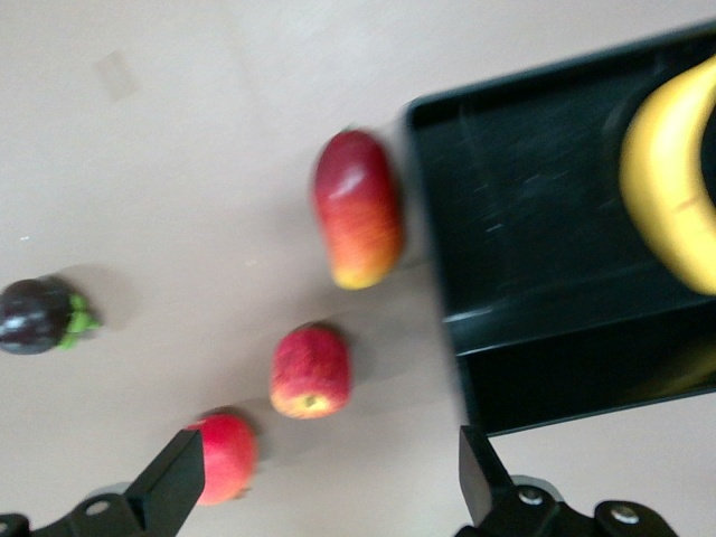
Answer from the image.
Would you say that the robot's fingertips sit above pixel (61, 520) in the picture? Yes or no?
yes
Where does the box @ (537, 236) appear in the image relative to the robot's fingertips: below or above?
above
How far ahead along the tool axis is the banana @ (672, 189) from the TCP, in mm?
163 mm
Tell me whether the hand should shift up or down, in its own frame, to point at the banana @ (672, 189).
up
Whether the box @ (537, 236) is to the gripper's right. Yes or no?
yes
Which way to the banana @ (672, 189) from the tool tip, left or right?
right
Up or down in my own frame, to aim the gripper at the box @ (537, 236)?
up
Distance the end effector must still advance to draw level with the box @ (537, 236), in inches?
8.2 in
